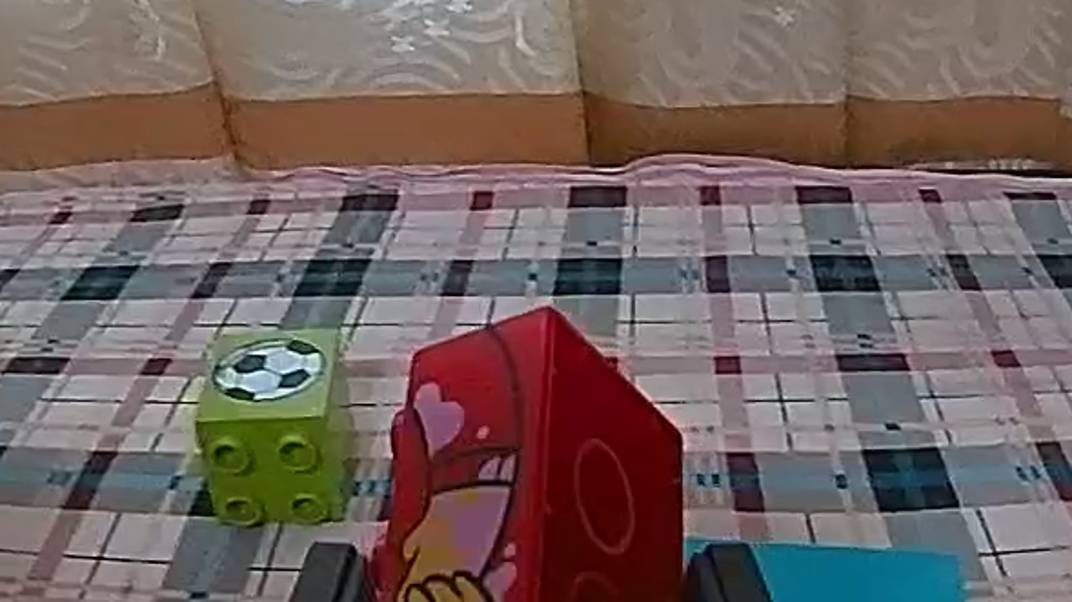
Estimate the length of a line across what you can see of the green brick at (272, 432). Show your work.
Real span: about 4.7 cm
Endpoints: (271, 331), (274, 523)
Span in pixels = sqrt((274 - 271)^2 + (523 - 331)^2) = 192 px
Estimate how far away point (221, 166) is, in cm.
45.0
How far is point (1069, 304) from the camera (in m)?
0.332
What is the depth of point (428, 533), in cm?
10.9
